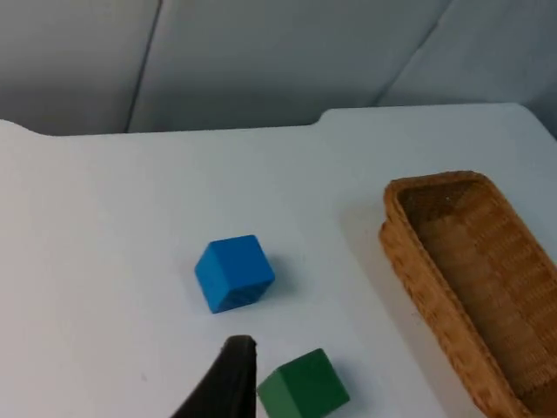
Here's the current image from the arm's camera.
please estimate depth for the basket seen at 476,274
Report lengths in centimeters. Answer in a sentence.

From where the picture was taken, the basket seen at 476,274 is about 67.0 cm away.

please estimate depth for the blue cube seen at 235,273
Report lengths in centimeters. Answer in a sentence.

From where the picture was taken, the blue cube seen at 235,273 is about 48.2 cm away.

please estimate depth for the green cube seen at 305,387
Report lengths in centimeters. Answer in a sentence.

From where the picture was taken, the green cube seen at 305,387 is about 43.8 cm away.

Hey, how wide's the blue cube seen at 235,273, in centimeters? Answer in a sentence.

The blue cube seen at 235,273 has a width of 6.8 cm.

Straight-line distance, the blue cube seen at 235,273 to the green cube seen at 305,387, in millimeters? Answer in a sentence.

The real-world distance between the blue cube seen at 235,273 and the green cube seen at 305,387 is approximately 116 mm.

